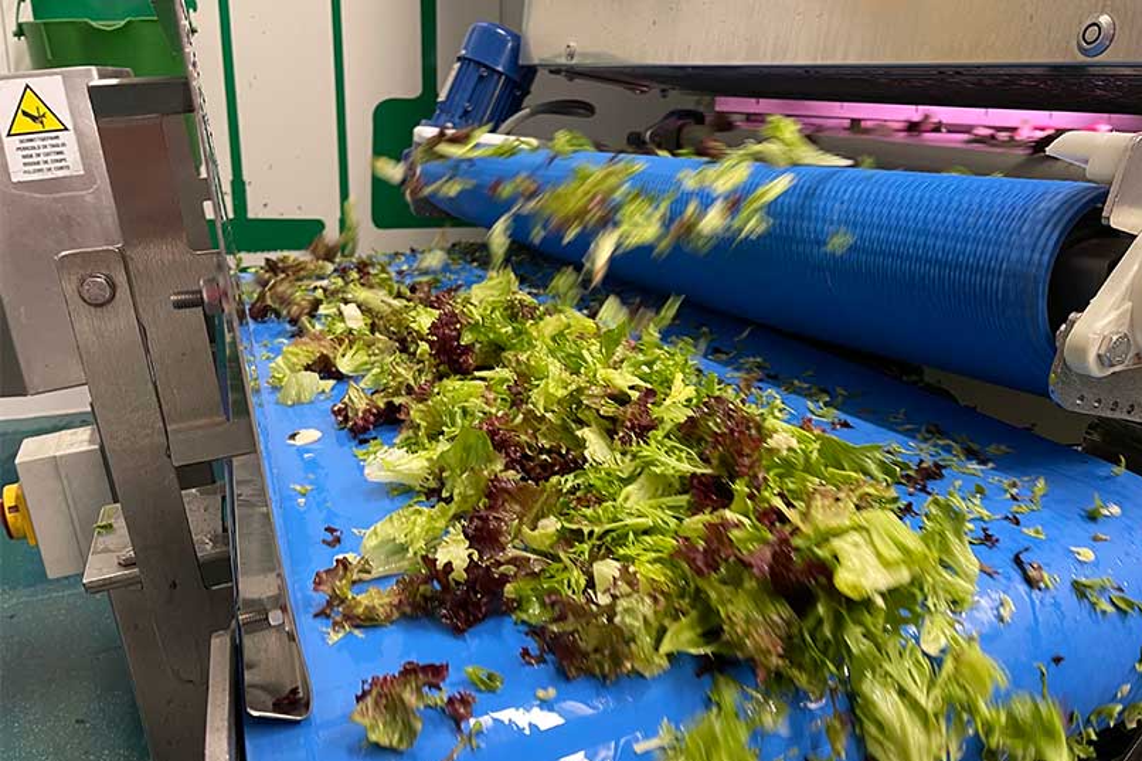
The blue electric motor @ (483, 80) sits 72.5 in from the camera.
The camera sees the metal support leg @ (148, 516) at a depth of 34.3 in.
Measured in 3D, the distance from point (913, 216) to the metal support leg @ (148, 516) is 24.8 in.
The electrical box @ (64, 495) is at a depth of 41.0 in.
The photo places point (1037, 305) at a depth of 31.9 in.
